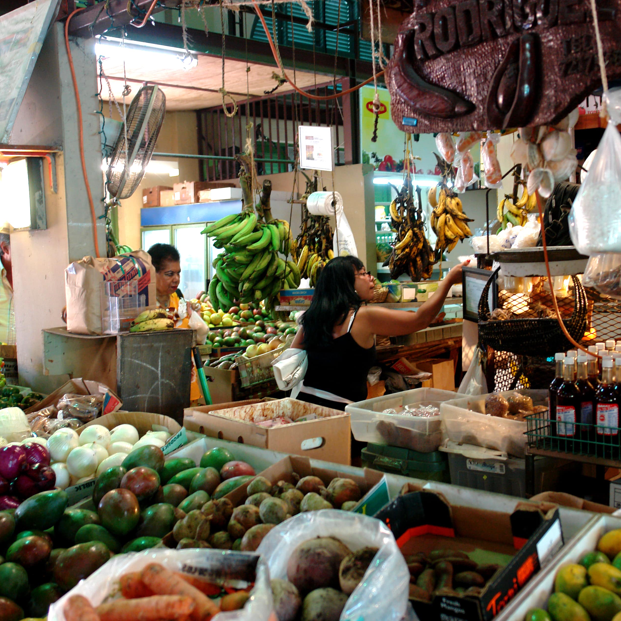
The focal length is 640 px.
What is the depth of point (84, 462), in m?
2.338
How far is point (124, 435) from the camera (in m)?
2.654
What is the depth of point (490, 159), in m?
2.295
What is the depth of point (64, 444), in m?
2.449
